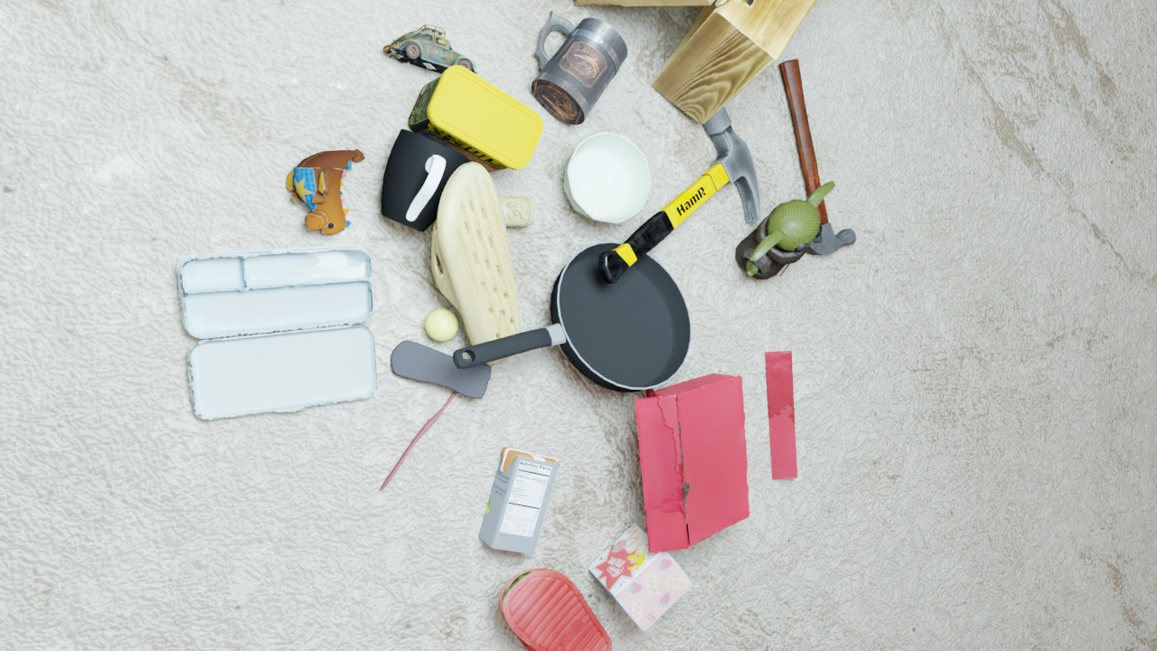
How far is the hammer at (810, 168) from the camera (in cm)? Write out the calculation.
Edges: (795, 59), (826, 255)
Physical size across the line of sight ≈ 30.3 cm
Apparent size = sqrt((826 - 795)^2 + (255 - 59)^2) = 198 px
Focal length ≈ 830 px
Depth = focal length * physical size / apparent size = 830 * 30.3 / 198 = 127.0 cm
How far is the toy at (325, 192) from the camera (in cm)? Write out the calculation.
Edges: (325, 151), (326, 234)
Physical size across the line of sight ≈ 9.5 cm
Apparent size = sqrt((326 - 325)^2 + (234 - 151)^2) = 83 px
Depth = focal length * physical size / apparent size = 830 * 9.5 / 83 = 95.0 cm
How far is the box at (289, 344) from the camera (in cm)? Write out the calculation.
Edges: (184, 331), (371, 332)
Physical size across the line of sight ≈ 21.1 cm
Apparent size = sqrt((371 - 184)^2 + (332 - 331)^2) = 187 px
Depth = focal length * physical size / apparent size = 830 * 21.1 / 187 = 93.7 cm
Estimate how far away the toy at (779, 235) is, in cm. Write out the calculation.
Edges: (834, 184), (745, 275)
Physical size across the line of sight ≈ 18.2 cm
Apparent size = sqrt((834 - 745)^2 + (275 - 184)^2) = 127 px
Depth = focal length * physical size / apparent size = 830 * 18.2 / 127 = 118.9 cm
